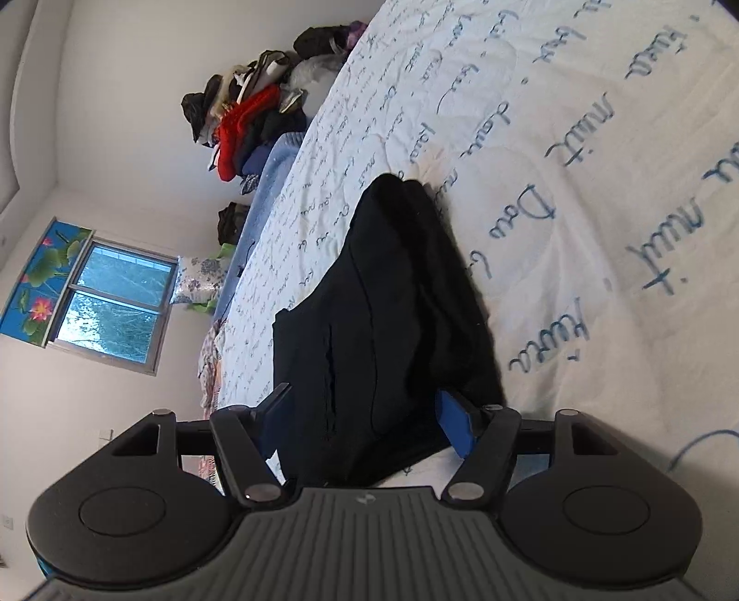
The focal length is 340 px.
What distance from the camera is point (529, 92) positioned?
14.5cm

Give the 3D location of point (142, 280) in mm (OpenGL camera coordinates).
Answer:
(-1920, 270, -2514)

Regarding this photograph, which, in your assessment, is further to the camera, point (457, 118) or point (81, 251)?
point (81, 251)

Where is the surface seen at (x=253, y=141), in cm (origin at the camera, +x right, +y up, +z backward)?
(-66.2, 99.5, -176.8)

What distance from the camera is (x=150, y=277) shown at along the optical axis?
256.2cm

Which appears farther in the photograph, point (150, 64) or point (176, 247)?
point (176, 247)

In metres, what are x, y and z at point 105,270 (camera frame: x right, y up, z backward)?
(-2.276, 0.366, -2.362)

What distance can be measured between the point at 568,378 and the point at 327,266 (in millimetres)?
290

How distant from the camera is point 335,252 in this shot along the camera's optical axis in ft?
1.16

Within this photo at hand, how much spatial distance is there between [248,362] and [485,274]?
22.99 inches

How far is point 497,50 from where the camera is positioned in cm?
17.2

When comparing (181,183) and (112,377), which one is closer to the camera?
(112,377)

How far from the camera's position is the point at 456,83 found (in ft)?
0.69

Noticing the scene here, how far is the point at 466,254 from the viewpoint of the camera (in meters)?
0.17

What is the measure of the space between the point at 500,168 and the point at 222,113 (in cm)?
226.6

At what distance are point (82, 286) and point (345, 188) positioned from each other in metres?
2.96

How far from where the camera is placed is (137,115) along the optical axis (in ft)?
6.55

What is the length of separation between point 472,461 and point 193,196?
3300 mm

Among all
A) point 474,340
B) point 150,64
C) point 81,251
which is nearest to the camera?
point 474,340

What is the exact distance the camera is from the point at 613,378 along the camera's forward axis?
0.09m

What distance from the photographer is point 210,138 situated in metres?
2.04

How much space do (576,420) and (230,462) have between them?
88 mm

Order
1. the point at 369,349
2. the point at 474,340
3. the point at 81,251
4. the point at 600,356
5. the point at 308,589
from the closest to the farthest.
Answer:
the point at 308,589 → the point at 600,356 → the point at 474,340 → the point at 369,349 → the point at 81,251
